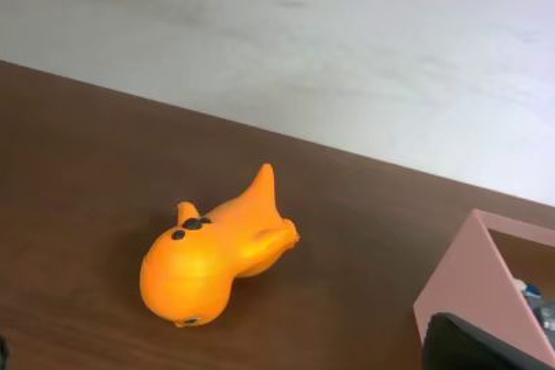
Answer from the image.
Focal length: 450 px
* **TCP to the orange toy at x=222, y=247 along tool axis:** 0.18 meters
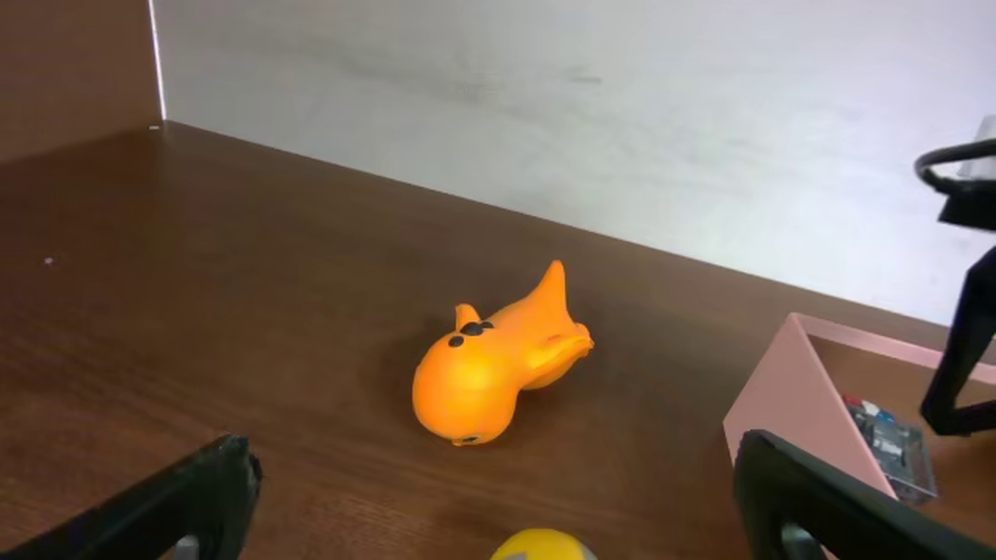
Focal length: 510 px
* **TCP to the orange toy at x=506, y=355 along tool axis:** 0.18 meters
